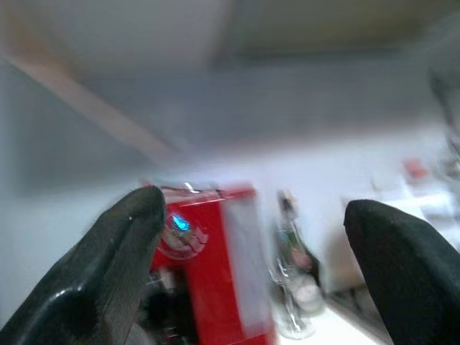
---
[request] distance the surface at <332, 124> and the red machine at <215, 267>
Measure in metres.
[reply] roughly 0.542 m
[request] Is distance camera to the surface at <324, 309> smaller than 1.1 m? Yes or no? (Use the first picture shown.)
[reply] yes
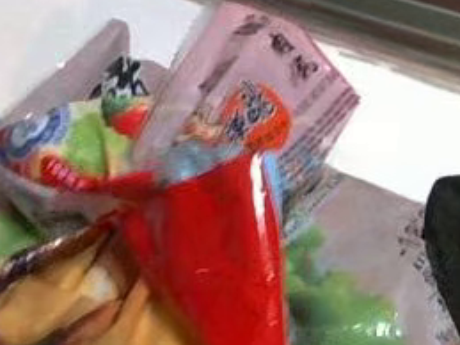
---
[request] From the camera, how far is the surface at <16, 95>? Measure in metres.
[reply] About 0.306 m from the camera.
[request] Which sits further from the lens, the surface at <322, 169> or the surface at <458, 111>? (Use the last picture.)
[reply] The surface at <458, 111>, by depth.
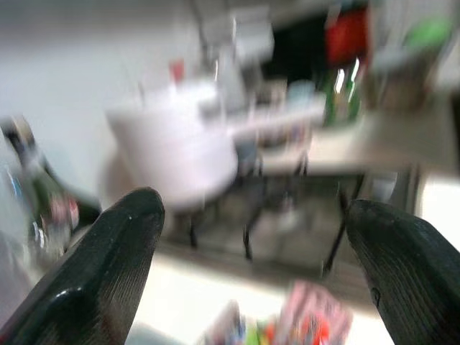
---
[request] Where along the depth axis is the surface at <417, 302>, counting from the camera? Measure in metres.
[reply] I'd estimate 0.066 m.
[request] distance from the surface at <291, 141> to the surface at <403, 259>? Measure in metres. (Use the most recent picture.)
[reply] Approximately 0.587 m.
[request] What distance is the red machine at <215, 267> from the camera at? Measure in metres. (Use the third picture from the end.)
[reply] It's about 0.433 m away.
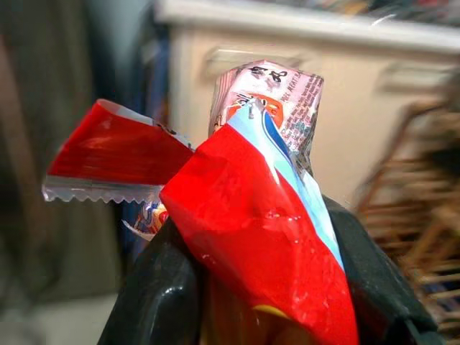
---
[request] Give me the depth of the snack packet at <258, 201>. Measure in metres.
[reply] The snack packet at <258, 201> sits about 0.057 m away.
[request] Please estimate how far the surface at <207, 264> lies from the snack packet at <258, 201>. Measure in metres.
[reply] I'd say 0.018 m.
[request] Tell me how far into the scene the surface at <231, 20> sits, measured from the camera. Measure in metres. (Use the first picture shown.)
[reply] Depth: 0.545 m.
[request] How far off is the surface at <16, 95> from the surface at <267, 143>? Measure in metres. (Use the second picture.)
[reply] Just about 0.164 m.
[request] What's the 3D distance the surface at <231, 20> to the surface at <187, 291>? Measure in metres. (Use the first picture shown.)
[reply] They're about 0.477 m apart.
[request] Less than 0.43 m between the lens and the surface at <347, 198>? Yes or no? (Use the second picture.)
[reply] yes
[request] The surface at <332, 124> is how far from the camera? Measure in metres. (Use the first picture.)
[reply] The surface at <332, 124> sits about 0.797 m away.
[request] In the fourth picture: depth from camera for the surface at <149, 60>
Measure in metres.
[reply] That's 0.516 m.
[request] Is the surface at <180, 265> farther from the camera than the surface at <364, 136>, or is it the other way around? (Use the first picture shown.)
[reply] That's the surface at <364, 136>.
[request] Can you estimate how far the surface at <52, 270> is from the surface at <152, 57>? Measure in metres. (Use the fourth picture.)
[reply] roughly 0.669 m
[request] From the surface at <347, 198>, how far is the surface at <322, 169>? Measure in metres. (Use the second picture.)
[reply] It comes to 0.010 m.
